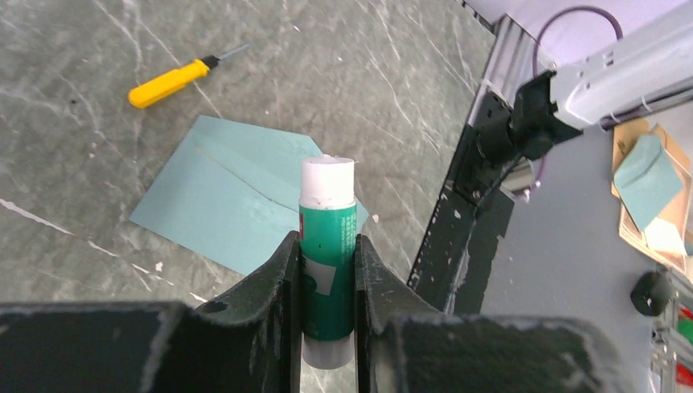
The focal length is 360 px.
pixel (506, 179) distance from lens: 22 inches
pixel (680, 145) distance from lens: 33 inches
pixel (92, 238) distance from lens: 13 inches
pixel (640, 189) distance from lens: 28 inches
